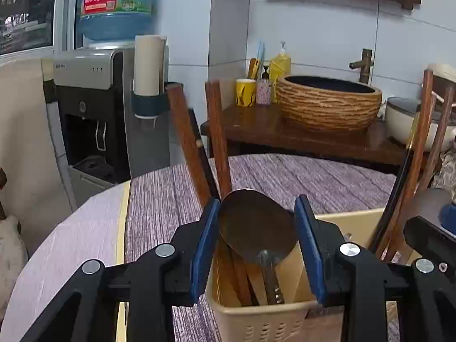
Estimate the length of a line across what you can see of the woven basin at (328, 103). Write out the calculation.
Actual span ≈ 34.4 cm
Edges: (276, 98), (378, 112)
Span in pixels = sqrt((378 - 276)^2 + (112 - 98)^2) = 103 px
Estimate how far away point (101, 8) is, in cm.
57.0
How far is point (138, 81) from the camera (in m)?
0.638
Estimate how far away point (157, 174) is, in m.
0.483
